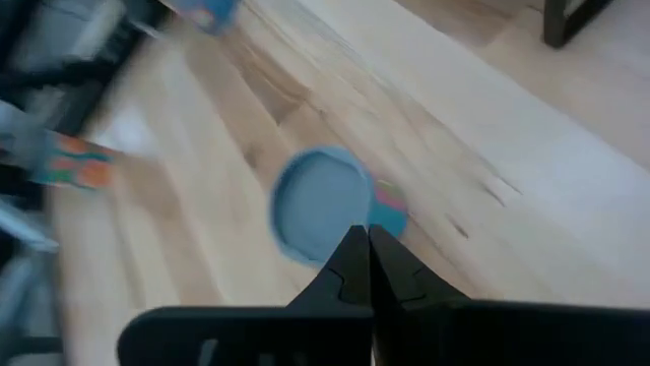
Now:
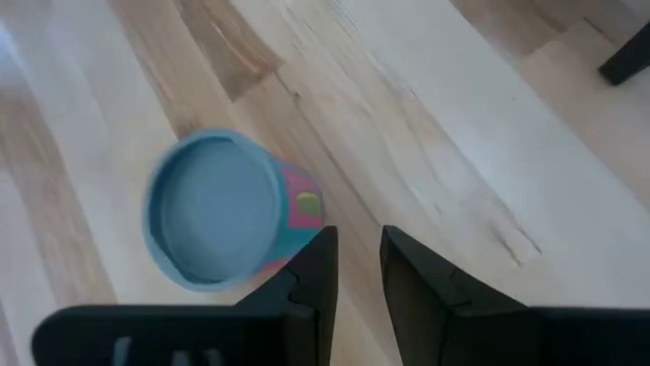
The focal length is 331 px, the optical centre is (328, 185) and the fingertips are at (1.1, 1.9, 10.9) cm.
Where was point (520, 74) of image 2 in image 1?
[485, 60]
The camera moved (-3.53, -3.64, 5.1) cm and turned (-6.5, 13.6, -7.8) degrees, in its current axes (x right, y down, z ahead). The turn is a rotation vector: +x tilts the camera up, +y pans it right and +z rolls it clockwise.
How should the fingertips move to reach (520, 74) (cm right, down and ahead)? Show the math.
Same point in image 1: (485, 60)
Lens distortion: small
Without the rotation = (485, 60) rotated by (6.5, -13.6, 7.8) degrees = (419, 45)
Shift in x = 419 − 520 = -101 px
Pixels from centre = 419 − 328 = 91 px
Depth = (focal length × move right − pixels from centre × move ahead) / shift = (331 × (-3.53) − 91 × 5.1) / (-101) = (-1168.43 − 464.1) / (-101) = -1632.53 / (-101) = 16.2 cm
Right of the camera ≈ 9.6 cm
Down from the camera ≈ -5.5 cm
From the fingertips = (right, down, depth) − fingertips = (9.6, -5.5, 16.2) − (1.1, 1.9, 10.9) = (8.5, -7.4, 5.3) cm
Between the fingers? no
